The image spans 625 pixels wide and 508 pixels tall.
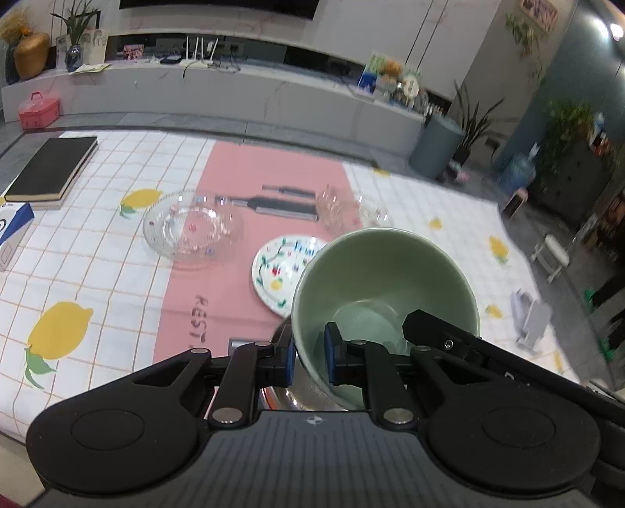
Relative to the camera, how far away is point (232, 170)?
19.41 inches

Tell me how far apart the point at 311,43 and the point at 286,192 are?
1445mm

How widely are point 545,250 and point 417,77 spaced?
1364 mm

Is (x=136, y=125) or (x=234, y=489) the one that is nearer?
(x=234, y=489)

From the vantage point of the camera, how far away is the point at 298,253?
39.7cm

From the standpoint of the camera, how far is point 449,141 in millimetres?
1461

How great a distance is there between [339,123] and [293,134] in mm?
278

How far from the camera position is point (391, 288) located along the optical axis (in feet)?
0.532

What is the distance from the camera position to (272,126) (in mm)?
1515

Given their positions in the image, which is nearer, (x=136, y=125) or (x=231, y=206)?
(x=231, y=206)

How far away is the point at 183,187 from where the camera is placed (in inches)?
16.81

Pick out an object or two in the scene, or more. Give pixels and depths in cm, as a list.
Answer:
- tablecloth (219, 309): 31.3 cm

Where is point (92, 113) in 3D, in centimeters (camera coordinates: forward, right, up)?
(119.1, -130.1, 87.3)

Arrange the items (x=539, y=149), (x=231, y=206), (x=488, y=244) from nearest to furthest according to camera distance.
(x=231, y=206) < (x=488, y=244) < (x=539, y=149)

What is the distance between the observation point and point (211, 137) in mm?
1282

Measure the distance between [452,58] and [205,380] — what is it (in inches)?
83.85

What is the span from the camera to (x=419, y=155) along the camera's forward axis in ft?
5.350

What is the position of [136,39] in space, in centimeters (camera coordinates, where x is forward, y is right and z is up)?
(112.3, -105.2, 132.2)
